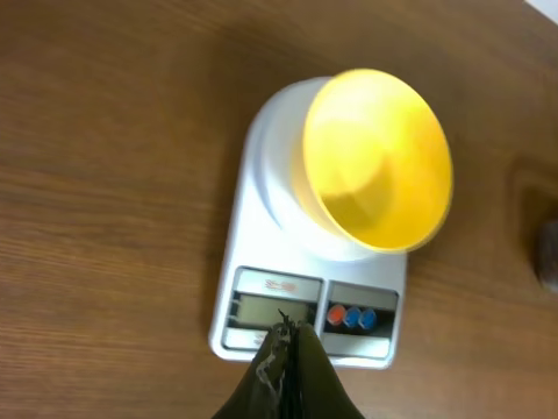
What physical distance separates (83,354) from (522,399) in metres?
0.418

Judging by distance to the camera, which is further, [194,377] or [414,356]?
[414,356]

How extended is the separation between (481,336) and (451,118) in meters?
0.232

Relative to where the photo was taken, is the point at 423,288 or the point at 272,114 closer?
the point at 272,114

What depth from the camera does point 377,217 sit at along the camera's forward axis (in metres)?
0.280

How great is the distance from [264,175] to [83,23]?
160 mm

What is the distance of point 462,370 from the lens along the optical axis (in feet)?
1.153

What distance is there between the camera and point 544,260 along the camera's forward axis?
1.350 feet

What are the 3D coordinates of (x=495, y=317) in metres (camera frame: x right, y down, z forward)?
(0.228, 0.113, 0.382)

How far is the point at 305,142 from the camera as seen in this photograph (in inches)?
8.55

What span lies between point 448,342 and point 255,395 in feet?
1.136

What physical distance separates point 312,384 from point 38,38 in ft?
0.923

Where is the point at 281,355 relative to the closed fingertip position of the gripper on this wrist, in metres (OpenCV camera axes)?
(-0.004, -0.005, -0.020)

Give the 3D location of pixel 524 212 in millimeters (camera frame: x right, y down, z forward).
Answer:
(292, 3, 429)

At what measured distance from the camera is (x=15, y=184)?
0.231 metres

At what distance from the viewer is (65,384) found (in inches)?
8.89

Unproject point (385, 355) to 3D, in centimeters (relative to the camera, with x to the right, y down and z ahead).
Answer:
(8.6, 11.8, 29.9)

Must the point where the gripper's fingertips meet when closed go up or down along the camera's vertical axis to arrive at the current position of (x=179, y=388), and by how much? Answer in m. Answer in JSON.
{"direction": "down", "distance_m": 0.083}

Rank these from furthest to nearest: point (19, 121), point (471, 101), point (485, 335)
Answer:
point (471, 101), point (485, 335), point (19, 121)

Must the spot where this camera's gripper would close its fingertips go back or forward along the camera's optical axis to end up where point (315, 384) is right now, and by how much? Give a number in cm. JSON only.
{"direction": "back", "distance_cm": 3.2}

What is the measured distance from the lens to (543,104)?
0.482m

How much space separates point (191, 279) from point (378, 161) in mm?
165

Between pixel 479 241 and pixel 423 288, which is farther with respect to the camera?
pixel 479 241

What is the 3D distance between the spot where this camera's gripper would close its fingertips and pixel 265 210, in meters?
0.176

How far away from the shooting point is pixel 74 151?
24.7 centimetres

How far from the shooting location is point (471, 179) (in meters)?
0.398

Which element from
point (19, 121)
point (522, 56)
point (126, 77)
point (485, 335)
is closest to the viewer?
point (19, 121)
